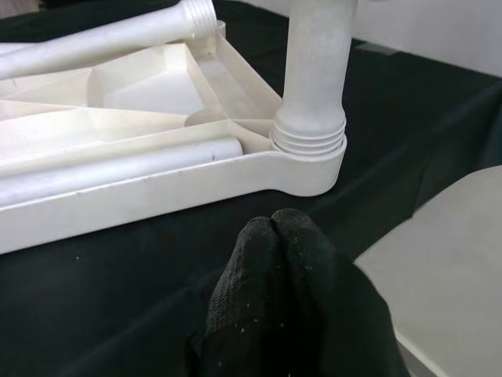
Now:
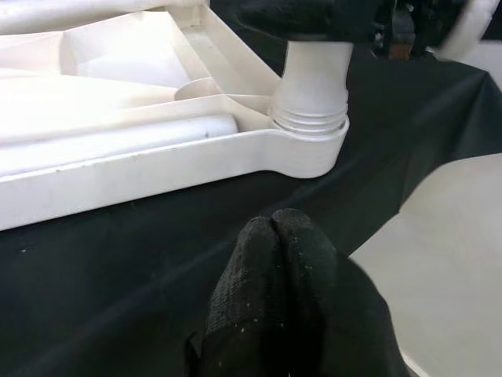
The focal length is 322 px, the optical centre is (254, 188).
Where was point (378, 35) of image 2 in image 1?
moved
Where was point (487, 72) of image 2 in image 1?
out of view
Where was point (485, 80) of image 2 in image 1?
out of view
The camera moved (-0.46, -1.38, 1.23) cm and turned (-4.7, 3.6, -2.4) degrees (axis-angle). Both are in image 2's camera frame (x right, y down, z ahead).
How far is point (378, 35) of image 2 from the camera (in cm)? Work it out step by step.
In image 1: it moved, so can't triangulate
Depth by eye ≈ 15.4 cm
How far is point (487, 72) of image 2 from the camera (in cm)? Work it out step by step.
In image 1: out of view, so can't triangulate
Depth by eye ≈ 39.8 cm
